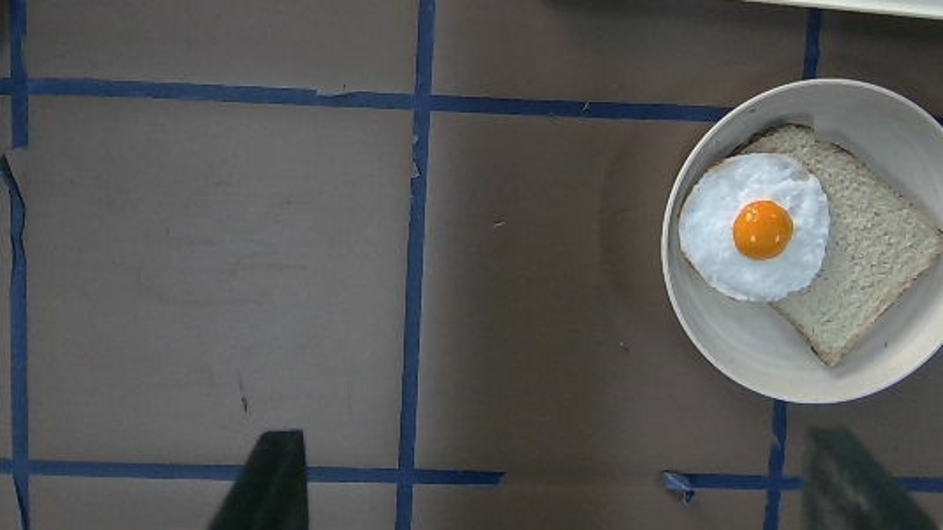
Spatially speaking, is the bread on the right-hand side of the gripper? yes
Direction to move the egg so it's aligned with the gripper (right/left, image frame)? left
